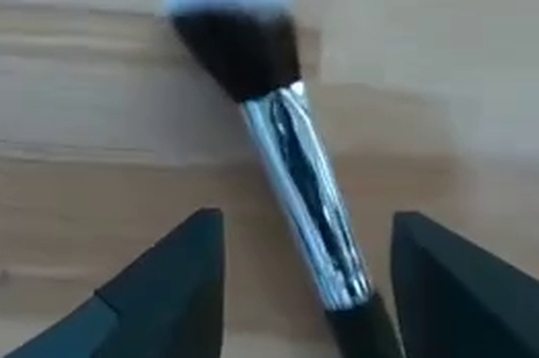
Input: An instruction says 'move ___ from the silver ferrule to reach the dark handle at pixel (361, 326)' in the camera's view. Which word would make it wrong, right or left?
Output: left
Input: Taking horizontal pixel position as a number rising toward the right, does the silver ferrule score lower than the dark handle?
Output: yes
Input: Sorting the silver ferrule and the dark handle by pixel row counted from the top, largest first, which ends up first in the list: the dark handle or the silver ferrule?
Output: the dark handle
